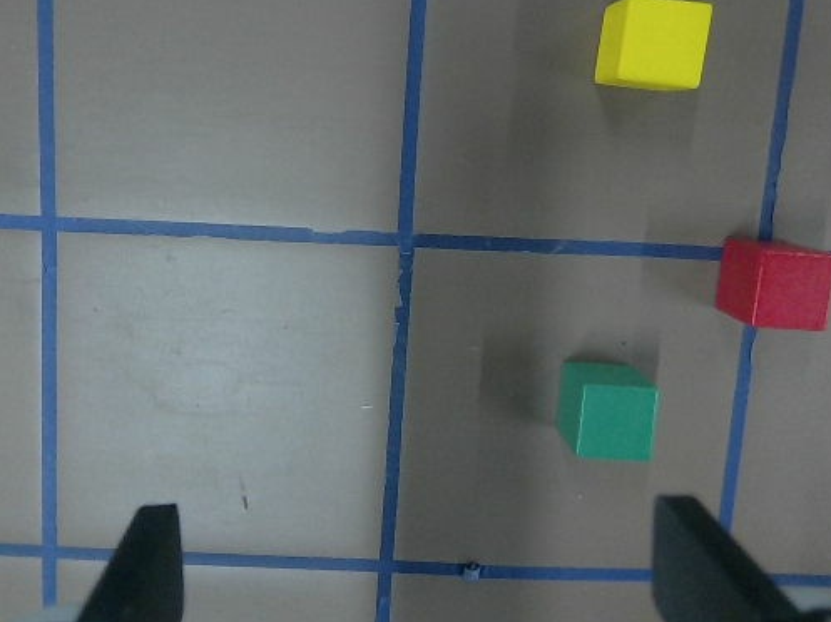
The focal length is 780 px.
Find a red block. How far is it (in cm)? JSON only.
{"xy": [774, 285], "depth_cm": 47.5}
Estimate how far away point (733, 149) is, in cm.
51.2
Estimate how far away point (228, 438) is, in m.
0.54
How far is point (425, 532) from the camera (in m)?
0.55
